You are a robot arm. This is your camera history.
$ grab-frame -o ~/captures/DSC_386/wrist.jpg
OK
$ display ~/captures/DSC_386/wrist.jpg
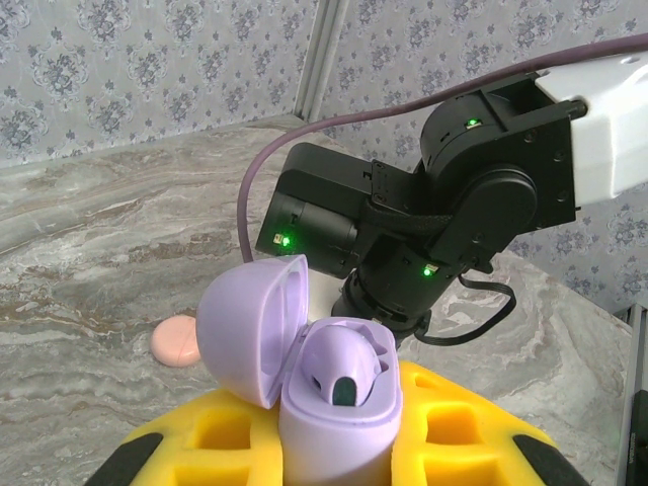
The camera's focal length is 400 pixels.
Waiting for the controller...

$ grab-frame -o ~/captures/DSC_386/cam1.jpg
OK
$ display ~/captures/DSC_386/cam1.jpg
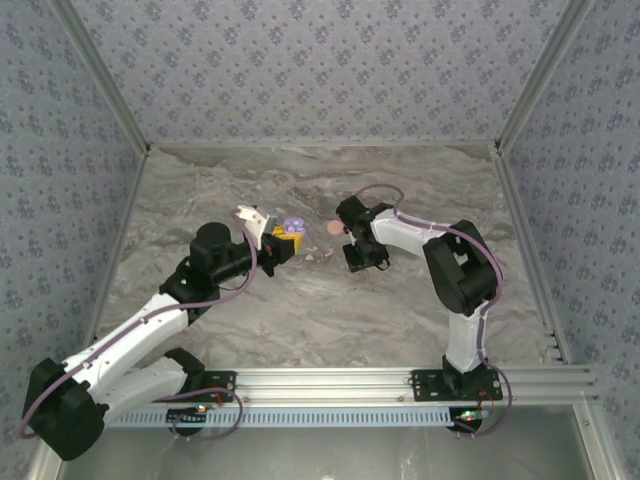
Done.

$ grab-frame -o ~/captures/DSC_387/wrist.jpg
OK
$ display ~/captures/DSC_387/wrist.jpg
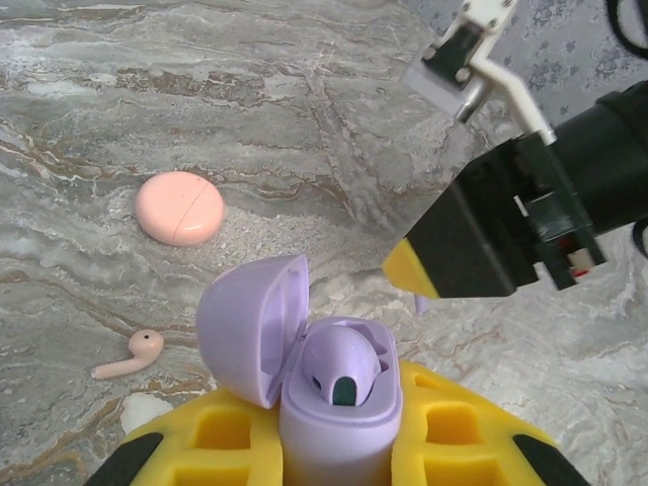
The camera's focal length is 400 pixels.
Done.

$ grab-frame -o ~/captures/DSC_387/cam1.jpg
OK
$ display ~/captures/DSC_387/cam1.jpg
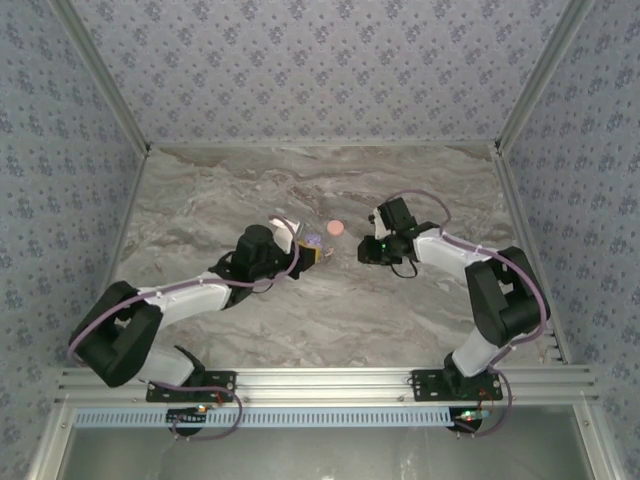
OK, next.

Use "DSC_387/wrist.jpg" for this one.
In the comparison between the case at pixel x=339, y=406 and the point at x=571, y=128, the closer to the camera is the case at pixel x=339, y=406.
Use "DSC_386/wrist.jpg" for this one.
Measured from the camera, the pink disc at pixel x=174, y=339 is 13.6 in away.
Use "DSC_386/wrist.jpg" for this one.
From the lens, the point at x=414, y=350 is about 17.3 in away.
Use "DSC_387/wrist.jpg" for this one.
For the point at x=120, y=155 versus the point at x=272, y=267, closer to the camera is the point at x=272, y=267.
